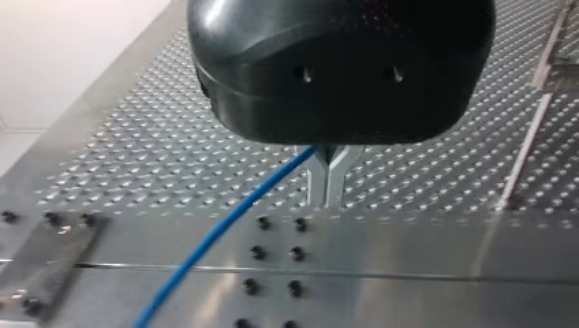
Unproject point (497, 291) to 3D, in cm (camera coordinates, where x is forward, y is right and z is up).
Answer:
(27.8, 13.6, -7.7)

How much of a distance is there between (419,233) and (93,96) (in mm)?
417

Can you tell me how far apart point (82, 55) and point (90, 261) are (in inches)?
55.95

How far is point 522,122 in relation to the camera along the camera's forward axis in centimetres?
43.7

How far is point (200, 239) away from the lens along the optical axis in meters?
0.320

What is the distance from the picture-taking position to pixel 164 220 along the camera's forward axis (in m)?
0.339

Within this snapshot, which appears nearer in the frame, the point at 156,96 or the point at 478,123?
the point at 478,123

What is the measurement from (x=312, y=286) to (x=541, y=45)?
1.723 feet

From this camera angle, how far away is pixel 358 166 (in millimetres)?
389

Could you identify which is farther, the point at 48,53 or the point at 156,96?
the point at 48,53

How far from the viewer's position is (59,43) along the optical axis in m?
1.465

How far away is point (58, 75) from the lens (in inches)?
60.99

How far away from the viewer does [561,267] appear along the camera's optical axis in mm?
293

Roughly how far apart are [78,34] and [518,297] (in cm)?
157.6

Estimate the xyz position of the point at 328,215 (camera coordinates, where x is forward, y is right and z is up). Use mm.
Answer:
(339, 28, -31)

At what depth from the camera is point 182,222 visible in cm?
33.6

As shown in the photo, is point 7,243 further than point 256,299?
Yes
